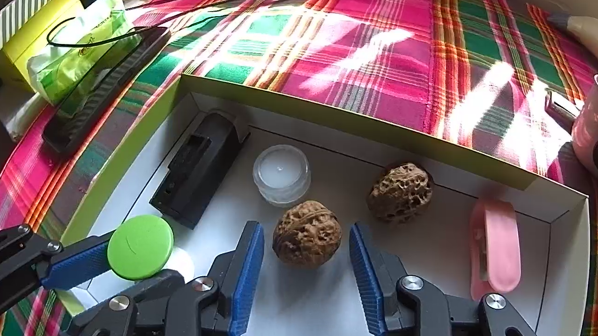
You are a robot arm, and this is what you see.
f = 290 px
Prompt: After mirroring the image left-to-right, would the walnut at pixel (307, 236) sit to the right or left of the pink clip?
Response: right

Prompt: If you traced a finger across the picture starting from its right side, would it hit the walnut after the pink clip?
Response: yes

